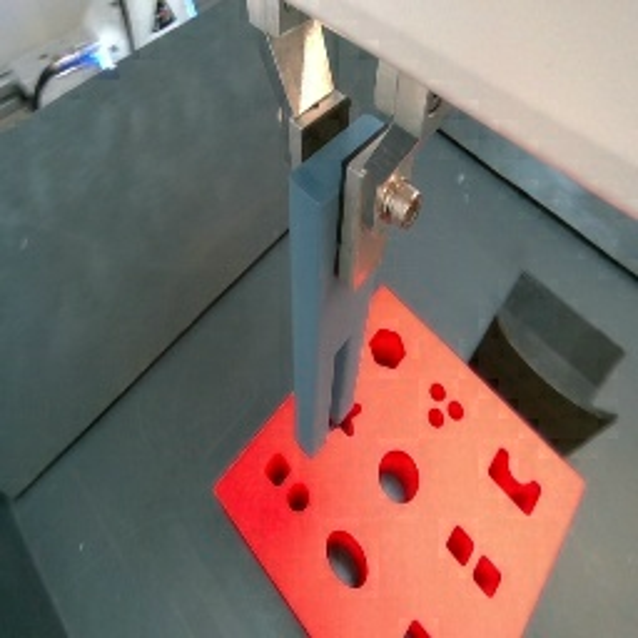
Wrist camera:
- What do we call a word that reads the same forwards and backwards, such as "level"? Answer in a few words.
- A palindrome
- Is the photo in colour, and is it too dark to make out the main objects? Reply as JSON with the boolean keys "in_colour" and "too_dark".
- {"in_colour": true, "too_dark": false}
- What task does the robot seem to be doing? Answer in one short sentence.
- It seems to be holding a blue-grey piece over a board with shaped holes, perhaps to insert it.
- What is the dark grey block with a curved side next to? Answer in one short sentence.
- It is next to the red plate with holes.
- In this picture, how far from the camera is the flat red block @ column 422, row 502 (millimetres)?
- 329 millimeters.
